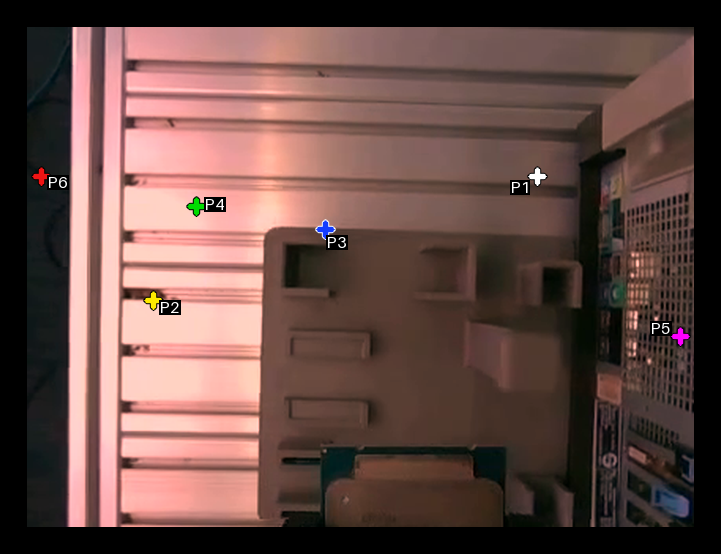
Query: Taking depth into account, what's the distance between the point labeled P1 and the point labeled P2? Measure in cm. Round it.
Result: It comes to 28 centimeters.
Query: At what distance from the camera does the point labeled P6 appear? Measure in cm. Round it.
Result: 126 centimeters from the camera.
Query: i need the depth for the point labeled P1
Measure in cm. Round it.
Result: Depth: 44 centimeters.
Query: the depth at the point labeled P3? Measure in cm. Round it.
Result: Around 44 centimeters.
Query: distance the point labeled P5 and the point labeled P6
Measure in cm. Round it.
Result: Roughly 126 centimeters.
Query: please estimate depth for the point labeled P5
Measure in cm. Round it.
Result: That's 31 centimeters.
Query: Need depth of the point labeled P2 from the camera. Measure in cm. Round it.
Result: The camera is 44 centimeters from the point labeled P2.
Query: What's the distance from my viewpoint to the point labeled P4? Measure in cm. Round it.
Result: About 44 centimeters.
